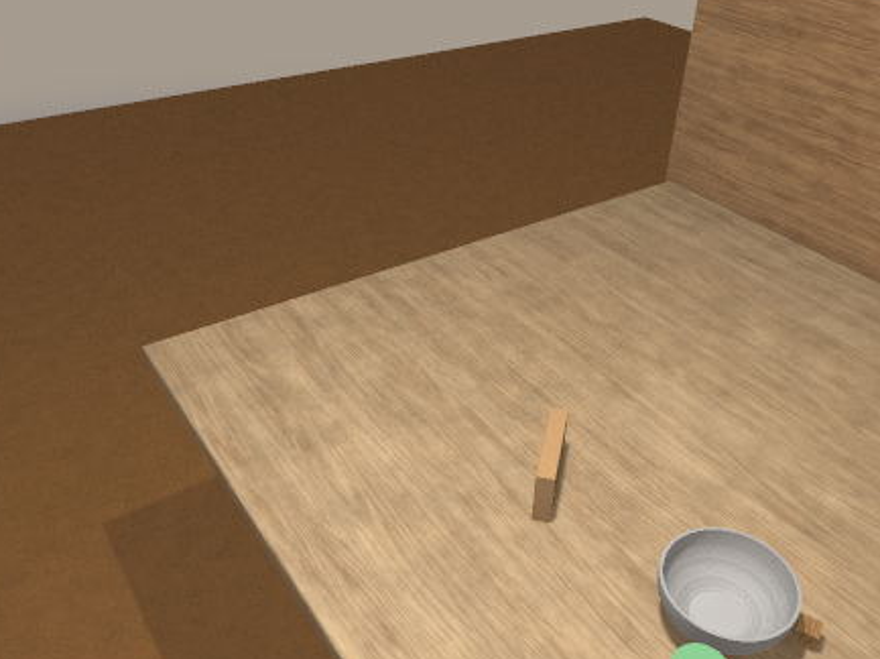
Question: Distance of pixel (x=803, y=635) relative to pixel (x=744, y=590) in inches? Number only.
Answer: 3

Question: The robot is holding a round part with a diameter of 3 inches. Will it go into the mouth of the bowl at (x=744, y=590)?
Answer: yes

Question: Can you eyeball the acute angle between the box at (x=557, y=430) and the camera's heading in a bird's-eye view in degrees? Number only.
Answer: 15

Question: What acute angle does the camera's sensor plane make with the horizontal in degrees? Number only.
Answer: 56

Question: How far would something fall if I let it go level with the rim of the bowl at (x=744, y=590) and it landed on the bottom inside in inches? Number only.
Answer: 2

